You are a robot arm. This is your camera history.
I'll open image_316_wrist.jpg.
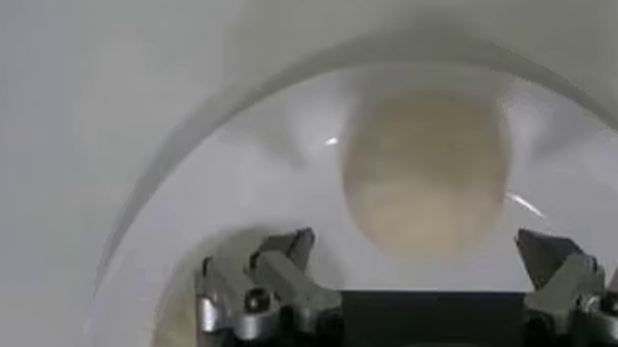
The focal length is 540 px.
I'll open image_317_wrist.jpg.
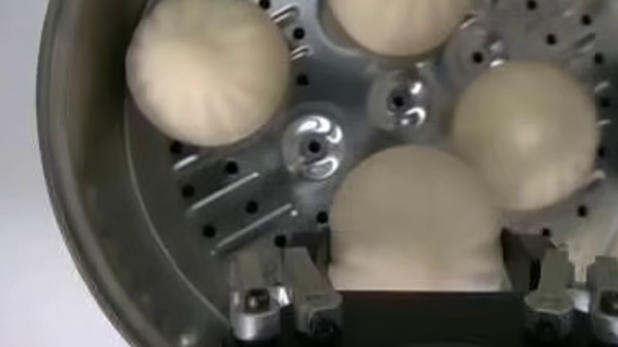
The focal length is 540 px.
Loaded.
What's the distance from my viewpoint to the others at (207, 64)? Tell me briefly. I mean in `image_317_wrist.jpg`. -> 9.4 in from the camera.
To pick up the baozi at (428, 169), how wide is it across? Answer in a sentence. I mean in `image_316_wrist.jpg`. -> I'd say 3.2 in.
